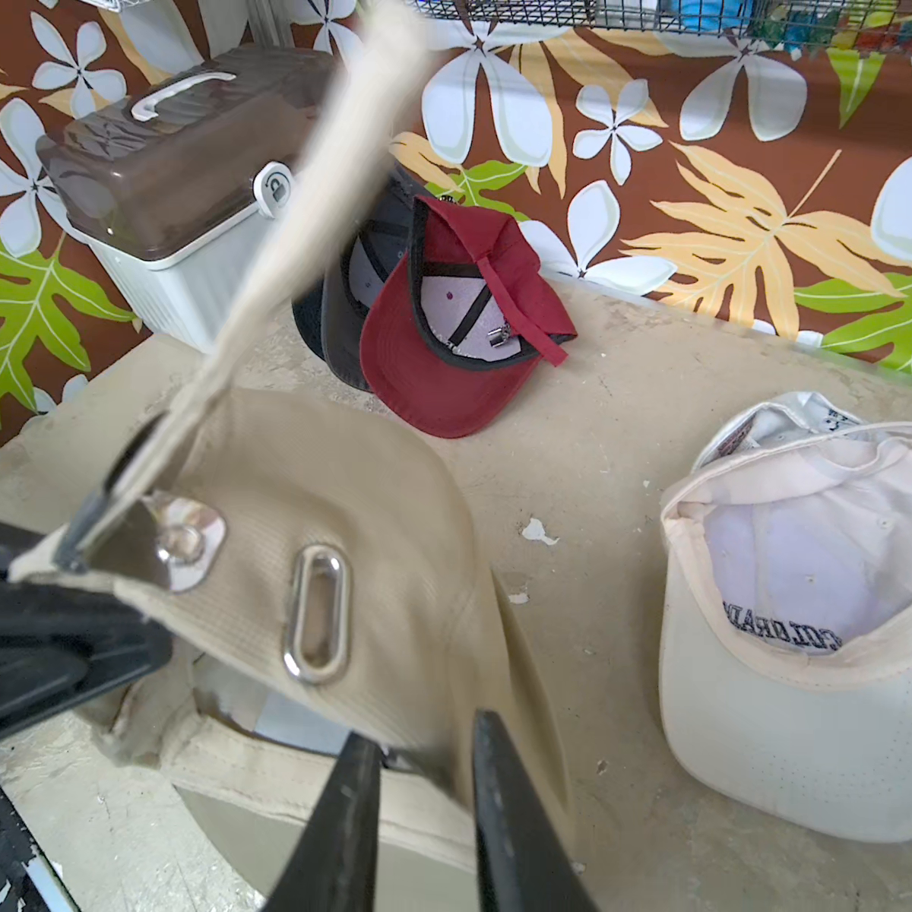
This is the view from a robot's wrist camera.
Which way must you shift to be aligned with the white cap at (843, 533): left or right?

That's right.

Distance the end effector must still advance to come level with the white cap (cm)? No need to be exact.

26 cm ahead.

